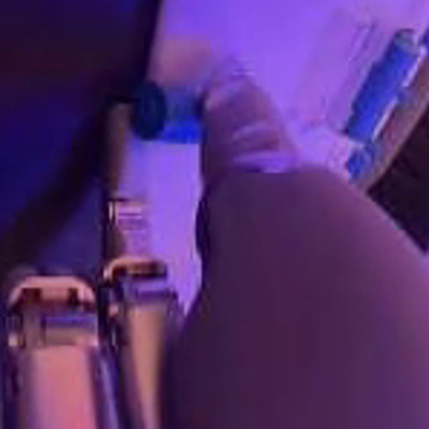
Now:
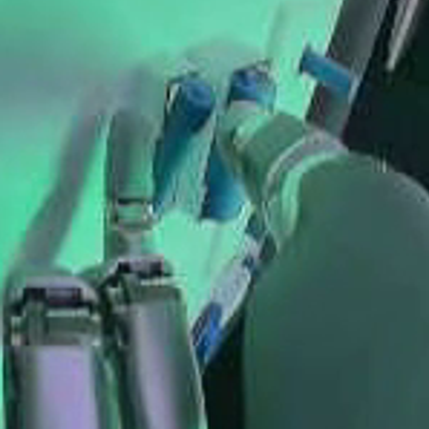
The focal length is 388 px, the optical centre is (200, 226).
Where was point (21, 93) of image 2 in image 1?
out of view
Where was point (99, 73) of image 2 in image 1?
out of view
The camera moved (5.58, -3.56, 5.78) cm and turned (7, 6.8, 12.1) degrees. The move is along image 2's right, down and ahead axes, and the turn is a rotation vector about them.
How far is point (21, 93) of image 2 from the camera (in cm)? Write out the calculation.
Same point in image 1: out of view, so can't triangulate
Depth by eye ≈ 9.5 cm
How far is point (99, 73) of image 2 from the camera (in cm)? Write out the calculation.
Same point in image 1: out of view, so can't triangulate
Depth by eye ≈ 11.7 cm
